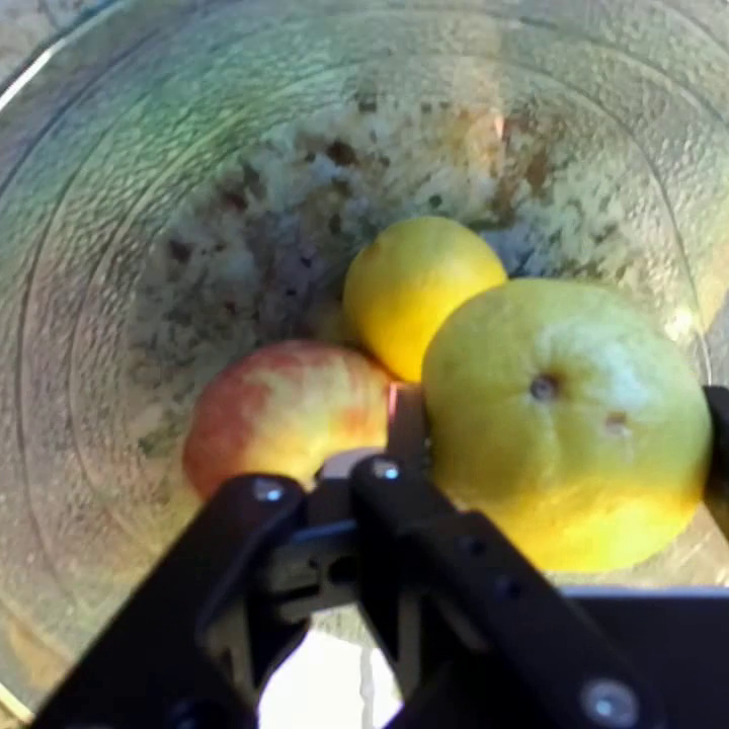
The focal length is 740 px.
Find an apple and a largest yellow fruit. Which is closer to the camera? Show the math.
Apple: pixel (293, 406), depth ≈ 23.0 cm
Largest yellow fruit: pixel (567, 408), depth ≈ 13.8 cm
Compare the depths: 13.8 < 23.0
Answer: largest yellow fruit
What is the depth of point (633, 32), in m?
0.21
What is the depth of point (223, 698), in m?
0.08
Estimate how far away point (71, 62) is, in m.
0.16
